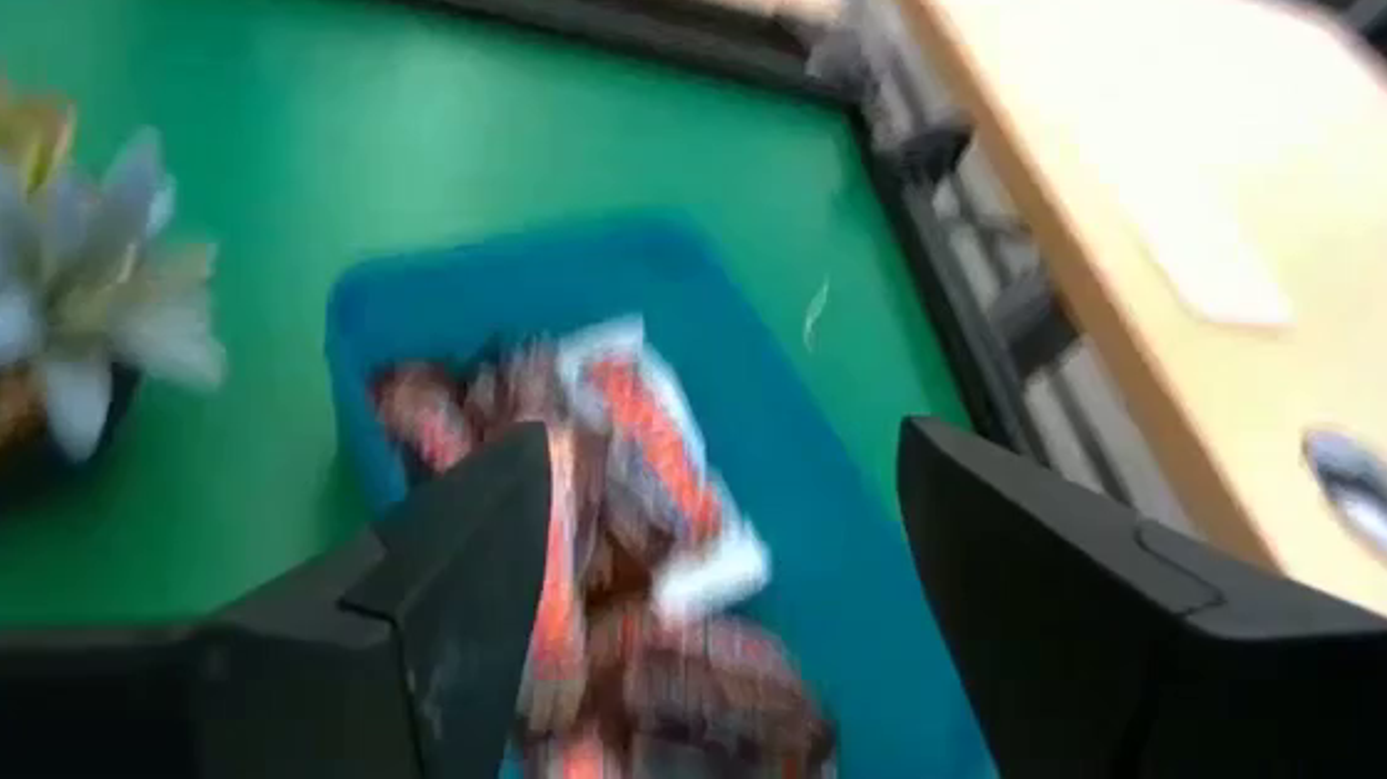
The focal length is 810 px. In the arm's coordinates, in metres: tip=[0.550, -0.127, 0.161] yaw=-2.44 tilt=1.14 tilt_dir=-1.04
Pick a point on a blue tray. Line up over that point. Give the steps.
Blue tray: pixel (420, 306)
Going straight down, the gripper lands at: (478, 768)
Gap right in the picture ~ -0.044 m
Gap up in the picture ~ 0.113 m
Picture right, in the arm's axes = (cos(yaw), sin(yaw)) = (cos(-2.44), sin(-2.44)) = (-0.764, -0.645)
Picture up, in the arm's axes = (-sin(yaw), cos(yaw)) = (0.645, -0.764)
Move = gap right * picture right + gap up * picture up = -0.044 * (-0.764, -0.645) + 0.113 * (0.645, -0.764) = (0.107, -0.058) m
Goal = tip + move = (0.550, -0.127) + (0.107, -0.058) = (0.657, -0.185) m
Length of the move = sqrt(0.107**2 + (-0.058)**2) = 0.122 m
Lined up before moving (within 0.02 m)? 0.122 >= 0.02, so no
